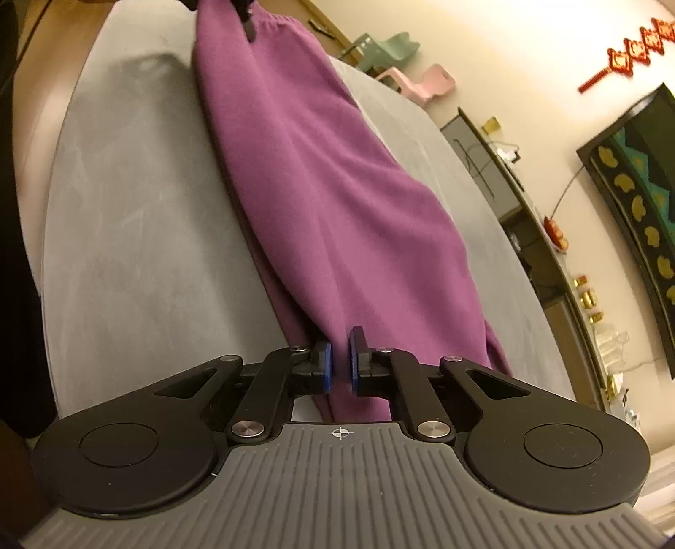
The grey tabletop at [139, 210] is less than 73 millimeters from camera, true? no
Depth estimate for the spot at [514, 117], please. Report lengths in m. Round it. about 1.54 meters
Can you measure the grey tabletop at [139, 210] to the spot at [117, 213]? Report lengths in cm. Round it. about 1 centimeter
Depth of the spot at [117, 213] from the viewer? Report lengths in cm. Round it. about 11 centimeters
